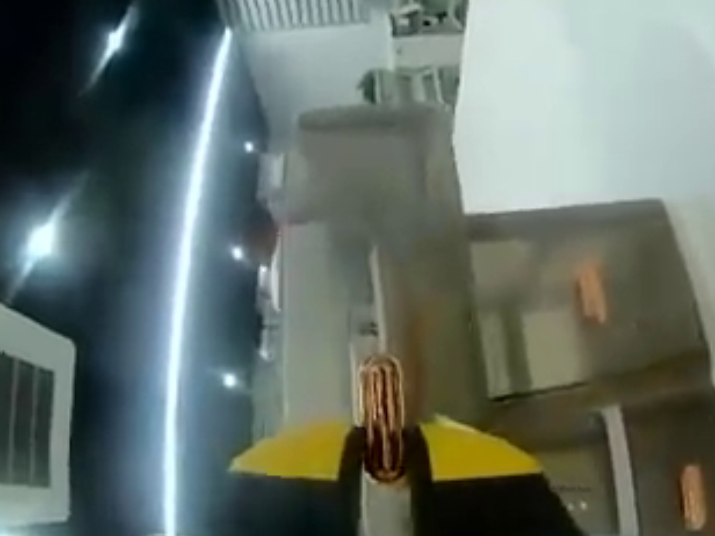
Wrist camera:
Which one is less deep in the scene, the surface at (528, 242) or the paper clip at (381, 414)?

I'd say the paper clip at (381, 414).

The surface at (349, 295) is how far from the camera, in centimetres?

The surface at (349, 295) sits about 15.5 centimetres away.

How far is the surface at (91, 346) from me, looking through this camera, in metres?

Looks like 2.815 metres.

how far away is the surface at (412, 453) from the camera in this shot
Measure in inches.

Somewhere near 4.0 inches.

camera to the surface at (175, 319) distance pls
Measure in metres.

Around 3.728 metres.

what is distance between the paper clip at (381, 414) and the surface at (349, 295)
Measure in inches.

Roughly 1.8 inches.

